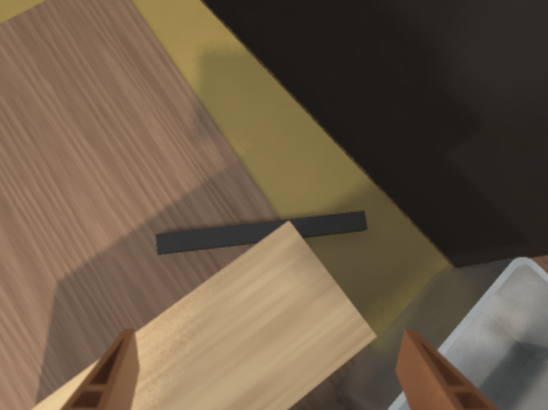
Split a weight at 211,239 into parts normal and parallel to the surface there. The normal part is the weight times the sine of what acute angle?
90 degrees

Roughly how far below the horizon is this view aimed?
73 degrees

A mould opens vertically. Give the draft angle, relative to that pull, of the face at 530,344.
1 degree

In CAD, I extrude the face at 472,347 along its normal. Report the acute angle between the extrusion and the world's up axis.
0 degrees

